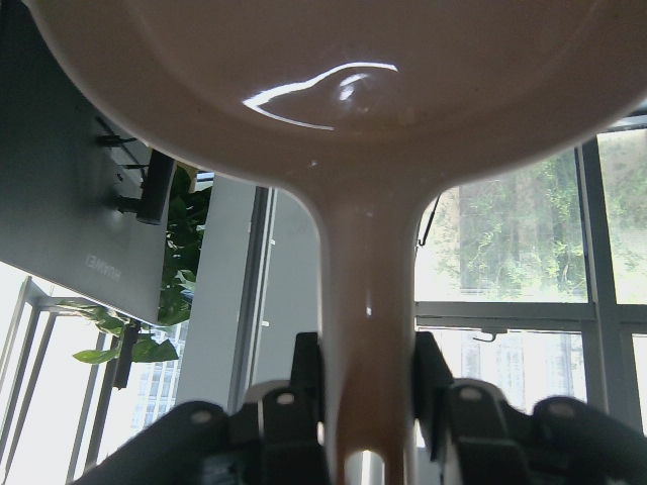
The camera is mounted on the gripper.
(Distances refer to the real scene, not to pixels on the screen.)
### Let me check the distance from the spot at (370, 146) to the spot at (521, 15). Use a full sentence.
Between the spot at (370, 146) and the spot at (521, 15), the distance is 0.065 m.

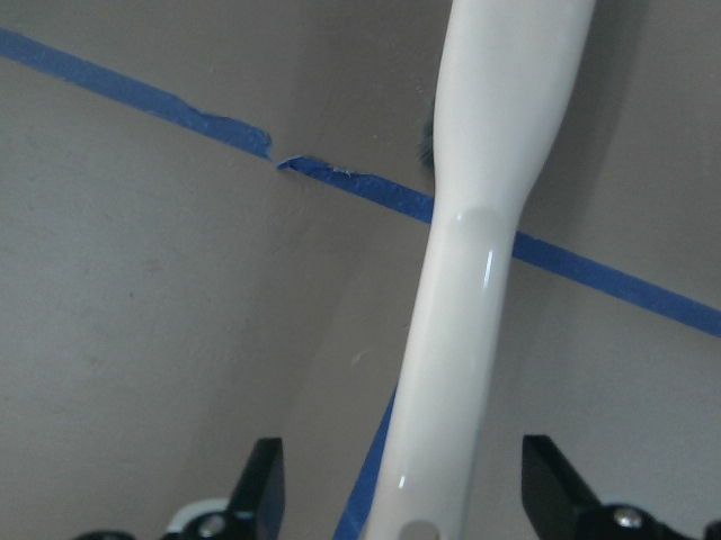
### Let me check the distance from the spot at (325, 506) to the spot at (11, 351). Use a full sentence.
Between the spot at (325, 506) and the spot at (11, 351), the distance is 0.140 m.

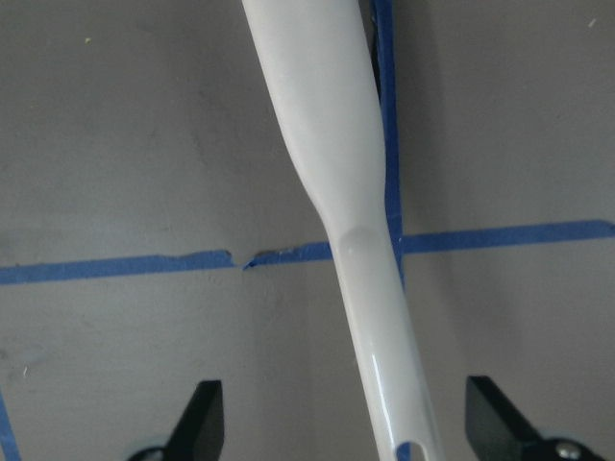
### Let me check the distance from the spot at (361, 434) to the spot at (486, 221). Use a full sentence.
Between the spot at (361, 434) and the spot at (486, 221), the distance is 0.140 m.

